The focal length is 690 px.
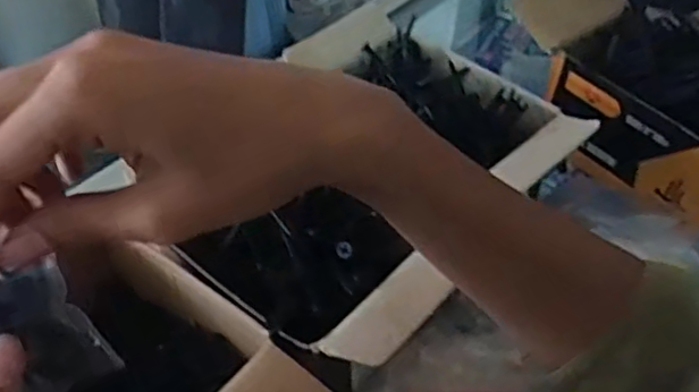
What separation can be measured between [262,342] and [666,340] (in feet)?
0.532

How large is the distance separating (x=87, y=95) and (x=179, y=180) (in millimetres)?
33

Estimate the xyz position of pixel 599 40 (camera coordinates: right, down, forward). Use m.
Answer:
(0.164, -0.101, 0.461)

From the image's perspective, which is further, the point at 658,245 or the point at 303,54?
the point at 303,54

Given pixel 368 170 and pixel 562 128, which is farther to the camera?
pixel 562 128

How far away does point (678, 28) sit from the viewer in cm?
42.3

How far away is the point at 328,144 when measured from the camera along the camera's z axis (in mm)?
209

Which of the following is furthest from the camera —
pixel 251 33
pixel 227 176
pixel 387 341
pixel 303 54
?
pixel 251 33

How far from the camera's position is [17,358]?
0.732ft

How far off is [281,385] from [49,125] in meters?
0.136

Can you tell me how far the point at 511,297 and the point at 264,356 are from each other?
105mm

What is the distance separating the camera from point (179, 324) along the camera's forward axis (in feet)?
1.124

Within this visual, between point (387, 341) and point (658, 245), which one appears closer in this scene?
point (387, 341)

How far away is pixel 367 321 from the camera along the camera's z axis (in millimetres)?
288

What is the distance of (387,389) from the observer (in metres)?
0.340

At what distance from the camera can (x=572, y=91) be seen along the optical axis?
0.455 metres

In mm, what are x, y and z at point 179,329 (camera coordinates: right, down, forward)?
(-85, 67, 342)

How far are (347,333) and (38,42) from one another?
104.6cm

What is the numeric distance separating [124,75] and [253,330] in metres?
0.141

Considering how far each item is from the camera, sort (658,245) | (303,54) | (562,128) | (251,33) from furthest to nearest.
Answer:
(251,33) → (303,54) → (658,245) → (562,128)

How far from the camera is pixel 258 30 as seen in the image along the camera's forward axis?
894mm

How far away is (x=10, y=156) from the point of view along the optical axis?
200 millimetres

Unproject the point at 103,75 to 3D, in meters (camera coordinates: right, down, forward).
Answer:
(-0.066, -0.032, 0.192)
